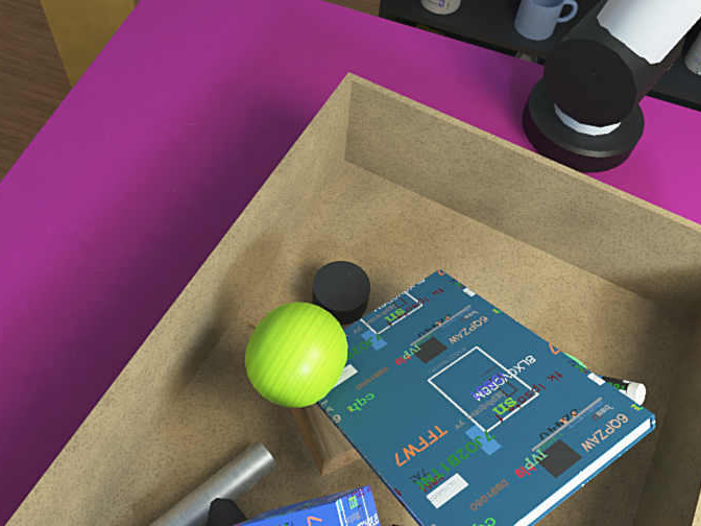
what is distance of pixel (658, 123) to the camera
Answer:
32.9 inches
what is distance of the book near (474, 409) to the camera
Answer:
19.5 inches
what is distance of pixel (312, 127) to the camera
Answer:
25.1 inches
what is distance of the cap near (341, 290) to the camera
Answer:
25.8 inches
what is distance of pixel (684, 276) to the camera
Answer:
25.9 inches
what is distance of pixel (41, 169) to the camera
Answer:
29.1 inches
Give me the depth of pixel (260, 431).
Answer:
24.1 inches
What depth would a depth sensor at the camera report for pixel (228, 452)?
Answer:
23.7 inches
